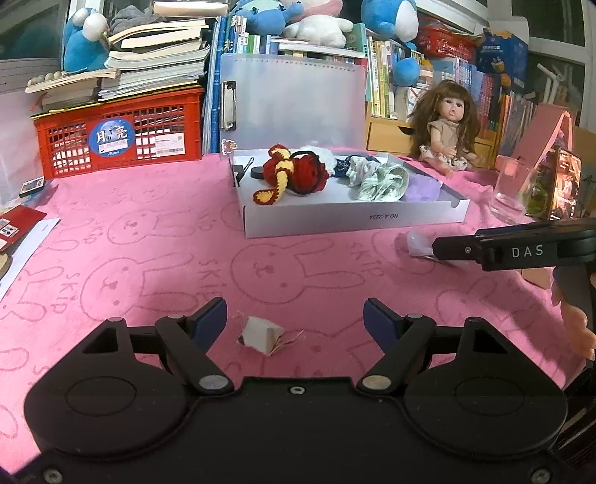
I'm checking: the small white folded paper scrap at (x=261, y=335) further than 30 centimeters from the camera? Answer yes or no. No
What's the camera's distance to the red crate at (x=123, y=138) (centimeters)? Approx. 44.9 centimeters
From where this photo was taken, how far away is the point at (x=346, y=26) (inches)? Approx. 21.0 inches
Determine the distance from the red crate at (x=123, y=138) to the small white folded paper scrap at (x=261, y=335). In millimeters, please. Approx. 505 millimeters
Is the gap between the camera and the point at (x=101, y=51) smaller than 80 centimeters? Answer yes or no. Yes
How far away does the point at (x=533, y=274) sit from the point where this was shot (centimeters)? Approx. 24.0 centimeters
